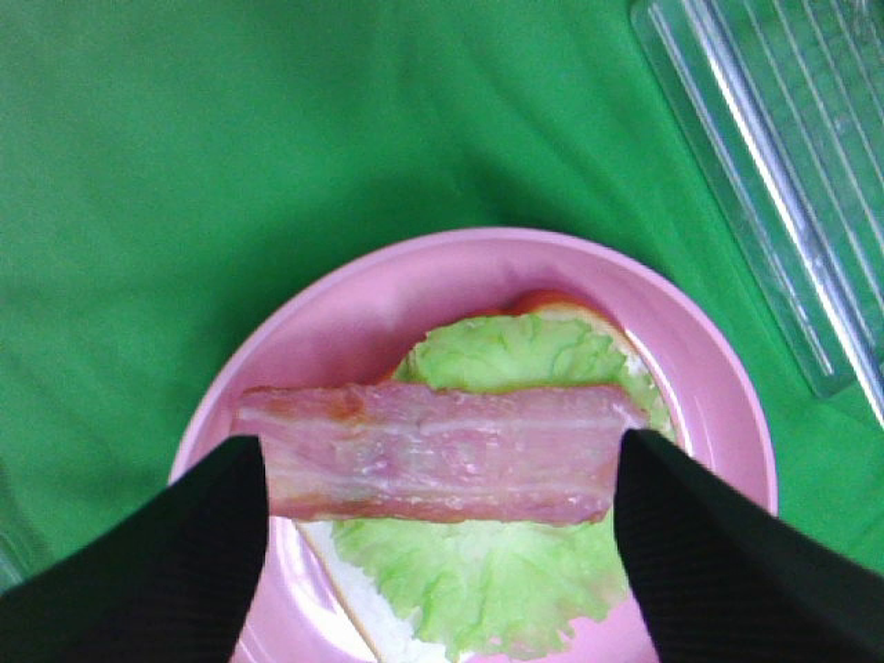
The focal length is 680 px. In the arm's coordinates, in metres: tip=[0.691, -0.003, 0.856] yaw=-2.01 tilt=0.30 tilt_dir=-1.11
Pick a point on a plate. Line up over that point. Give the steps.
Plate: at (351, 325)
Where the gripper would land: (367, 347)
Gap right in the image ≈ -0.006 m
Gap up in the image ≈ 0.008 m
Image right, in the arm's axes = (cos(yaw), sin(yaw)) = (cos(-2.01), sin(-2.01)) = (-0.425, -0.905)
Image up, in the arm's axes = (-sin(yaw), cos(yaw)) = (0.905, -0.425)
Move = gap right × image right + gap up × image up = -0.006 × (-0.425, -0.905) + 0.008 × (0.905, -0.425) = (0.010, 0.002) m
Goal = tip + move = (0.691, -0.003) + (0.010, 0.002) = (0.701, -0.001) m
Distance to move = √(0.010² + 0.002²) = 0.010 m
Lined up before the move (within 0.02 m)? 0.010 < 0.02, so yes
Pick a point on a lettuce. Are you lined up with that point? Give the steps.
Lettuce: at (484, 587)
Where the gripper would land: (367, 347)
Gap right in the image ≈ 0.039 m
Gap up in the image ≈ -0.080 m
Image right, in the arm's axes = (cos(yaw), sin(yaw)) = (cos(-2.01), sin(-2.01)) = (-0.425, -0.905)
Image up, in the arm's axes = (-sin(yaw), cos(yaw)) = (0.905, -0.425)
Move = gap right × image right + gap up × image up = 0.039 × (-0.425, -0.905) + (-0.080) × (0.905, -0.425) = (-0.089, -0.001) m
Goal = tip + move = (0.691, -0.003) + (-0.089, -0.001) = (0.602, -0.004) m
Distance to move = √((-0.089)² + (-0.001)²) = 0.089 m
Lined up (within 0.02 m)? 0.089 ≥ 0.02, so no
